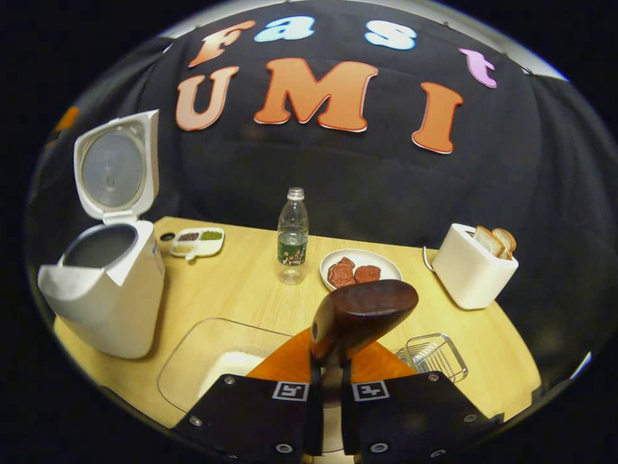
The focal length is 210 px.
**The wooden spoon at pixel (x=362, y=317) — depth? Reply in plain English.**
It's roughly 6.1cm from the lens.

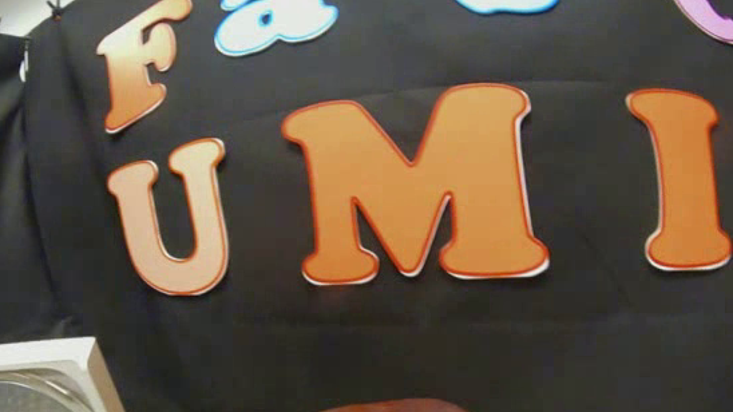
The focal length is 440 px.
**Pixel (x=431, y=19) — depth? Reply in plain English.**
It's roughly 60.9cm from the lens.

